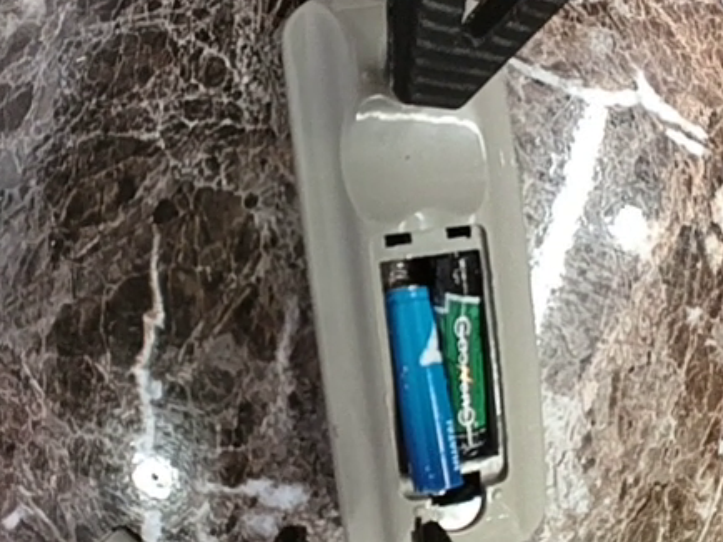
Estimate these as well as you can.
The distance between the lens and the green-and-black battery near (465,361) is 11.7cm.
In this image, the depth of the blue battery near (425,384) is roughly 11.4cm.
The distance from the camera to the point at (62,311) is 12.6cm.
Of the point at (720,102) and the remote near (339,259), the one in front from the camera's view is the remote near (339,259).
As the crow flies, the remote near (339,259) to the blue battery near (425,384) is 3.1cm.
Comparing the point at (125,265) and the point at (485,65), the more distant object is the point at (125,265).
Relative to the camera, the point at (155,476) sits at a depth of 12.9cm.
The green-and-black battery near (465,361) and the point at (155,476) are 8.0cm apart.
